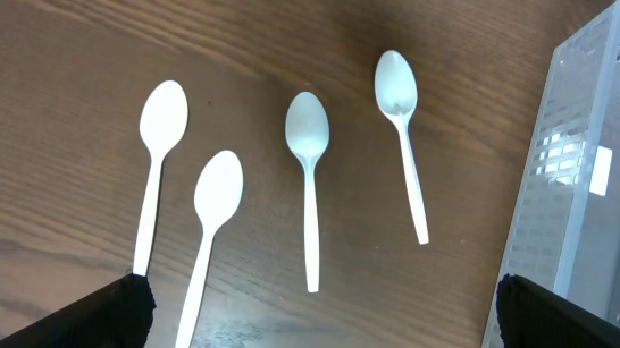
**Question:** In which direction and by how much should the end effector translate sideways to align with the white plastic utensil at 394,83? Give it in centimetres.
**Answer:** Centering the tool tip on the white plastic utensil at 394,83 calls for a sideways translation of 6 centimetres right.

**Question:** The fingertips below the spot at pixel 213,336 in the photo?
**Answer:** Nope.

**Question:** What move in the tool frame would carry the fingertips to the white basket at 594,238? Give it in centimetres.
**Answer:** Measured from the fingertips in the end effector's frame, the white basket at 594,238 lies 25 centimetres right, 13 centimetres down and 20 centimetres forward.

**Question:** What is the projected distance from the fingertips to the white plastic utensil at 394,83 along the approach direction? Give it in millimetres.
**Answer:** Measured along the approach axis, the fingertips are short of the white plastic utensil at 394,83 by 250 millimetres.

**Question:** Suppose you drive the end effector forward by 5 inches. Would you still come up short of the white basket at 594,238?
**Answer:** yep

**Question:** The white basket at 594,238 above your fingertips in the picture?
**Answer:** Yep.

